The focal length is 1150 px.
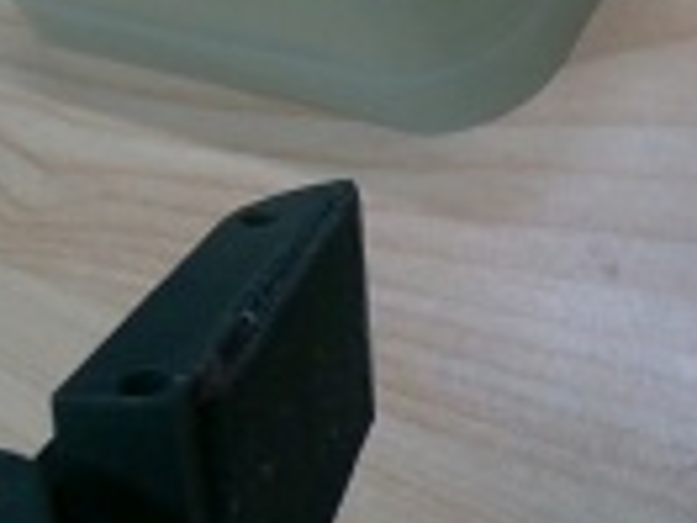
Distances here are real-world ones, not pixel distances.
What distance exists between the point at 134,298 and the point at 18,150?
0.050 meters

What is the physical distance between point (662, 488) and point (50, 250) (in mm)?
115

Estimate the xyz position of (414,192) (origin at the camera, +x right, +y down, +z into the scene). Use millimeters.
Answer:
(11, -11, 183)

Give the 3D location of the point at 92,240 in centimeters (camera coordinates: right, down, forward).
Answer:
(-4.0, -0.4, 20.6)

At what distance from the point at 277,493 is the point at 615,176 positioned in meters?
0.101

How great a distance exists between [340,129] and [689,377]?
79 mm

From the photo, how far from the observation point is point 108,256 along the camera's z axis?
0.664 ft

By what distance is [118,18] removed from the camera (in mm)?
216

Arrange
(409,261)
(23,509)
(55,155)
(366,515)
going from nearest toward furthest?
(23,509) < (366,515) < (409,261) < (55,155)

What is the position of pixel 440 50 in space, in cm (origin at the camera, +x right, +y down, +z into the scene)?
(1.4, -3.2, 17.4)

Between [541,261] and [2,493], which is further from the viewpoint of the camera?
[541,261]

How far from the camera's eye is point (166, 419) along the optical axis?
71mm

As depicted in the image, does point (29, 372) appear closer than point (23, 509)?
No

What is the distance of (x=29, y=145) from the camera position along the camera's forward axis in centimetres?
22.8

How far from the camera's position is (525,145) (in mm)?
180

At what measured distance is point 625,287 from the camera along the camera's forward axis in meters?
0.158

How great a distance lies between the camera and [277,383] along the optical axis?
0.272ft

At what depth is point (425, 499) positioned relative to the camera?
0.153 m

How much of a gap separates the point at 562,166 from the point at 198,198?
6.3cm

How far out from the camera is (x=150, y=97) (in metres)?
0.223

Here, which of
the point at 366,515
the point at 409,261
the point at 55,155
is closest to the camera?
the point at 366,515

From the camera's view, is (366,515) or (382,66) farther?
(382,66)

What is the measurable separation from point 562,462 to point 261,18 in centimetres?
8.6
